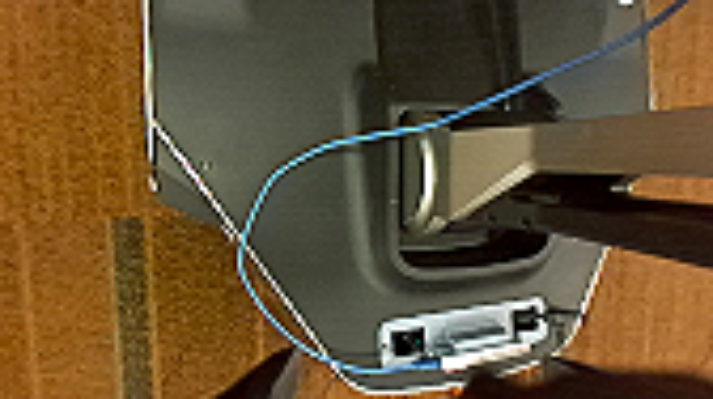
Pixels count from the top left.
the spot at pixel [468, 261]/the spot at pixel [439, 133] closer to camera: The spot at pixel [439, 133].
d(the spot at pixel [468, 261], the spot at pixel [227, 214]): 269mm.
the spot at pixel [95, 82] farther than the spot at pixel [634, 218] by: 388mm.
